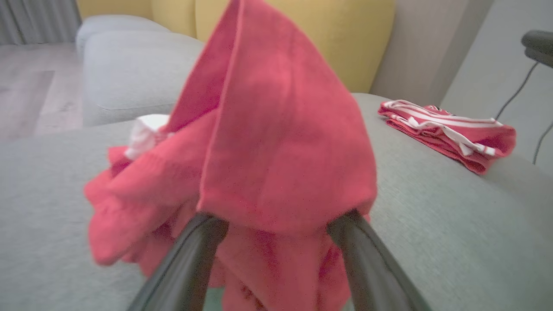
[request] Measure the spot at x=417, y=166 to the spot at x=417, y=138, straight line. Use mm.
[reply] About 92 millimeters.
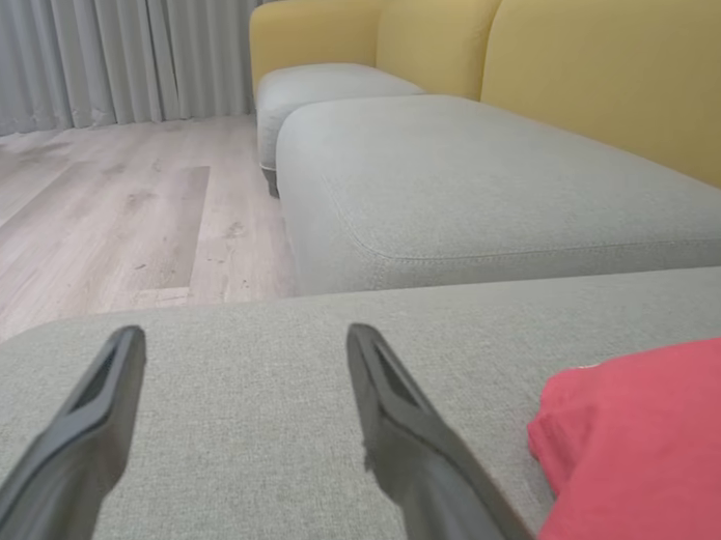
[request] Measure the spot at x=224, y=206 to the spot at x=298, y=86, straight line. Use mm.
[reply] About 559 millimeters.
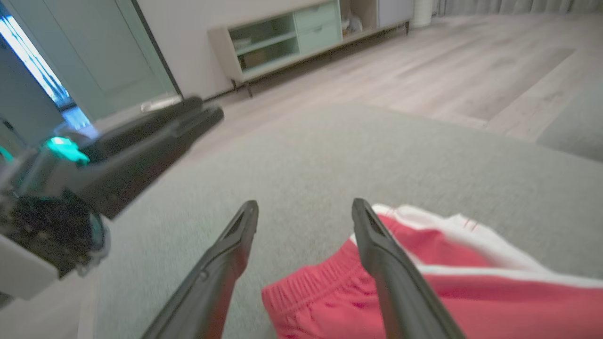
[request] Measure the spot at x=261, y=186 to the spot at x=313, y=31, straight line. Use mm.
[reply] About 2051 millimeters.
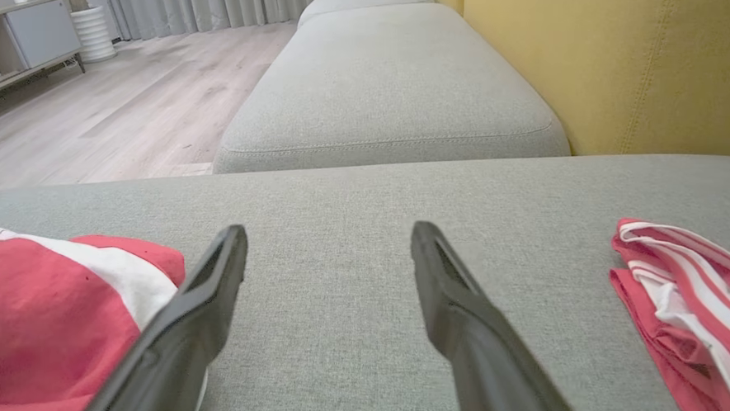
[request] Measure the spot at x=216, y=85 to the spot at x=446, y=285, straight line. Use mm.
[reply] About 2225 millimeters.
